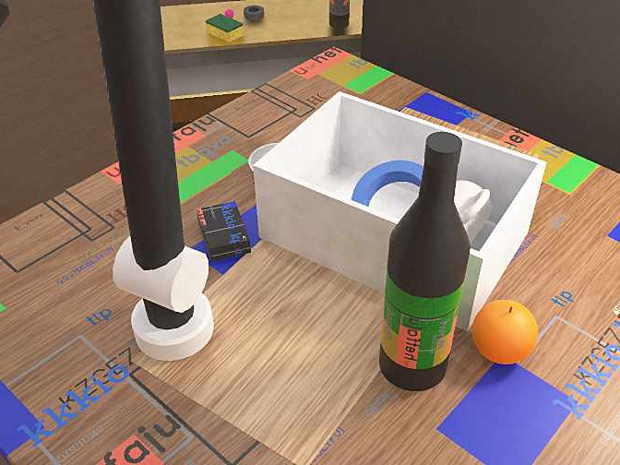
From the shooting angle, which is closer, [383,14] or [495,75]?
[495,75]

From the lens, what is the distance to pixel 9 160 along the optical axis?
2347 millimetres

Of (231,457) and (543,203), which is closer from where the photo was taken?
(231,457)

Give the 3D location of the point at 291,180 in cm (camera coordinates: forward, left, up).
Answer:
(83.6, 2.2, 6.2)

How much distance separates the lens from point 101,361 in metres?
0.795

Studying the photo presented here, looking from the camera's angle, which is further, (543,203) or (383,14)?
(383,14)

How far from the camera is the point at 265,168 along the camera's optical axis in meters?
0.853

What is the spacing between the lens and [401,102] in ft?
3.862

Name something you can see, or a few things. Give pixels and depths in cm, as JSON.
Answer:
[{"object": "box", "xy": [223, 231], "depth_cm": 91.3}, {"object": "bottle", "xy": [425, 275], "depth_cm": 63.5}]

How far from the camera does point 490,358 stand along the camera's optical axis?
2.499 feet

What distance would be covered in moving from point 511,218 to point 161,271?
38.9 centimetres

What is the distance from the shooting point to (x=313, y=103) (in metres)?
1.177

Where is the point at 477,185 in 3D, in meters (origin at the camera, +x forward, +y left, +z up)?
(0.904, -0.217, 0.060)

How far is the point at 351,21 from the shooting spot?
6.872 feet

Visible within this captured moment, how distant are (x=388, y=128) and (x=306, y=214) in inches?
7.60

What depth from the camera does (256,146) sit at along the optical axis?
1.090 metres

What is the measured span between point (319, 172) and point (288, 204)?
6.08 inches

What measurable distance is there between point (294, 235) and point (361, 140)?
0.194 m
